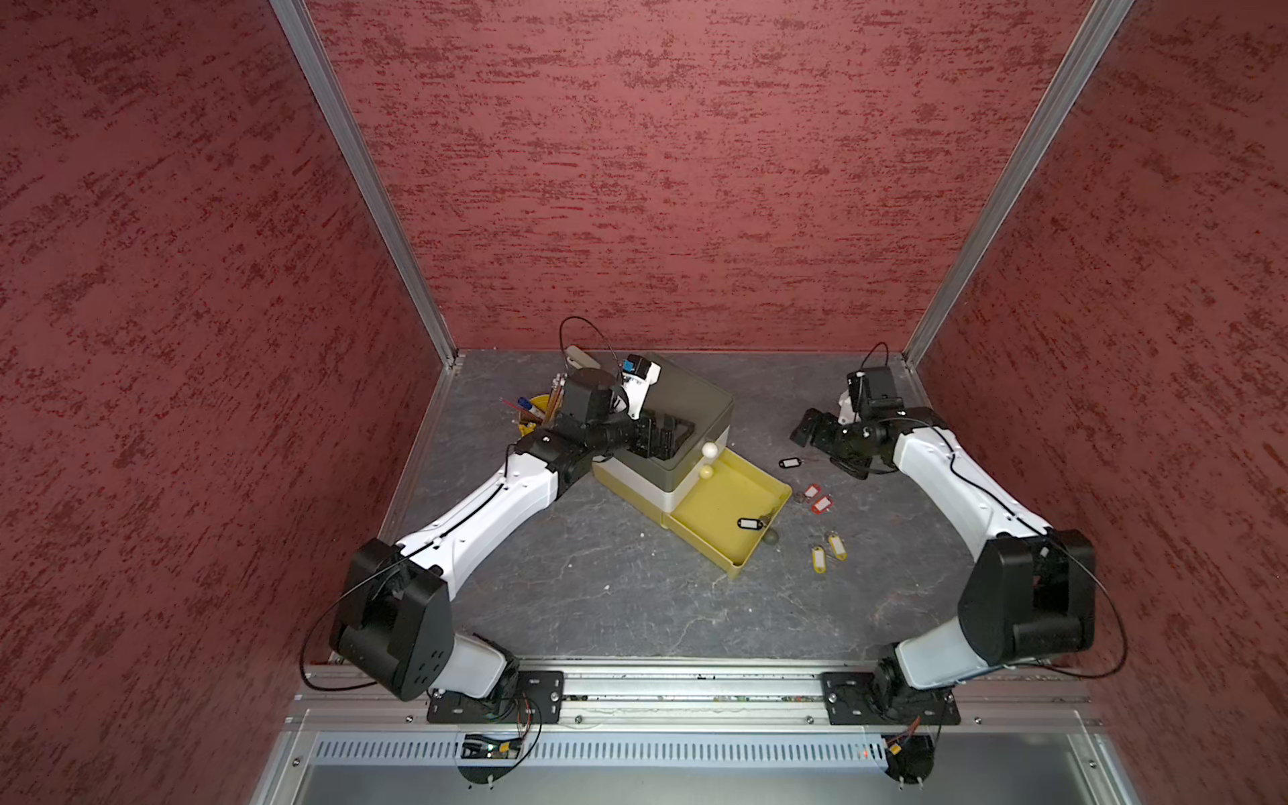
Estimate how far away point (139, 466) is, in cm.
52.4
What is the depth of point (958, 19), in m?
0.730
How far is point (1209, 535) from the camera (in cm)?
59.7
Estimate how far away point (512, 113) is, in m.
0.827
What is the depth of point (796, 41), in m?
0.744
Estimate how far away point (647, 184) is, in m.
0.924
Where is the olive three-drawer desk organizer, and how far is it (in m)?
(656, 486), 0.829 m
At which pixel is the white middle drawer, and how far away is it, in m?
(632, 475), 0.851 m
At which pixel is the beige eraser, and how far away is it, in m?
(575, 356), 1.184 m
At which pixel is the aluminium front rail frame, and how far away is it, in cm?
(615, 714), 74.4 cm
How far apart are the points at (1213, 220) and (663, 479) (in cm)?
78.7
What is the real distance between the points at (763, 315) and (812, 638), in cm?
71.5
